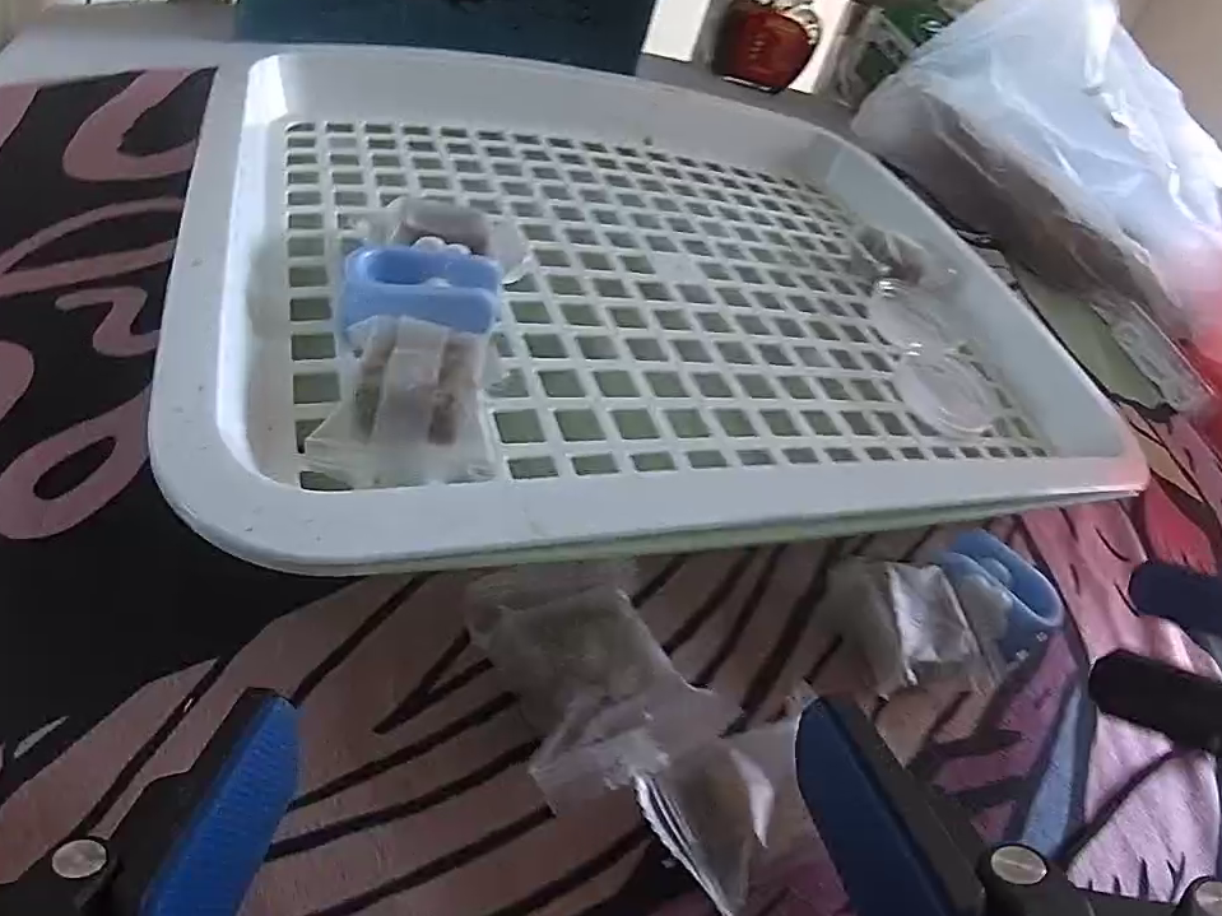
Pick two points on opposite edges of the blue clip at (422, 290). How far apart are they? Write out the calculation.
Real size ≈ 4.0 cm
Opposite edges: (342, 288), (500, 292)
Size in the image = sqrt((500 - 342)^2 + (292 - 288)^2) = 158 px
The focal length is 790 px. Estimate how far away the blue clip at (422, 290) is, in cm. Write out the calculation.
Depth = focal length * real size / size in the image = 790 * 4.0 / 158 = 20.0 cm
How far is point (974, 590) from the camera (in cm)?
18.3
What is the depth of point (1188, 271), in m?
0.363
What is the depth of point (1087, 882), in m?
0.148
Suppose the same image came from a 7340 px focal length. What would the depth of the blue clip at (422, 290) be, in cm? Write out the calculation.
Depth = focal length * real size / size in the image = 7340 * 4.0 / 158 = 185.8 cm
